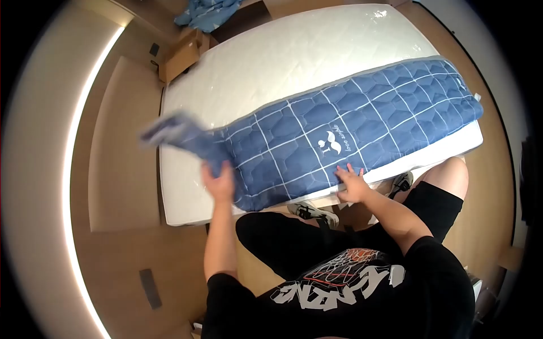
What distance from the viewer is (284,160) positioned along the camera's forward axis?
660 mm

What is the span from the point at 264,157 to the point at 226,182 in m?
0.296

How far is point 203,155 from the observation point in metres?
0.382

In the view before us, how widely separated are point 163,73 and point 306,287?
144.4 cm

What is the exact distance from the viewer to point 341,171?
0.546 meters

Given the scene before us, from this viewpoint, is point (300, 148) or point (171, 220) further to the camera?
point (171, 220)

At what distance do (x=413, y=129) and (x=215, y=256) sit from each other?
0.807 meters

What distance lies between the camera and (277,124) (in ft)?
2.202

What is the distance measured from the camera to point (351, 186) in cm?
49.6

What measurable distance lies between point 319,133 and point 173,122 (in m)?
0.496

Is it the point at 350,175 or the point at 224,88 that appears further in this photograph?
the point at 224,88

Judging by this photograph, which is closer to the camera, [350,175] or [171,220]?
[350,175]

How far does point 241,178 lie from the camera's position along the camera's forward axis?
0.716 m

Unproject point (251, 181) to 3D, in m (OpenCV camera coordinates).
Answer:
(-0.059, 0.003, 0.701)

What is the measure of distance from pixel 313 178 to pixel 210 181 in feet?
1.221

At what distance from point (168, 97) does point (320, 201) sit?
1217mm

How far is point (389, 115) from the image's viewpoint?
1.687ft

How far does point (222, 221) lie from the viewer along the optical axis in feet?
1.383

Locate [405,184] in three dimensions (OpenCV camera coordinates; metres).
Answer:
(0.667, 0.017, 0.639)

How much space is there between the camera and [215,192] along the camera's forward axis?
42.1cm

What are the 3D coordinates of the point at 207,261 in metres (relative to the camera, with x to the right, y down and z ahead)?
(-0.147, 0.203, 0.386)
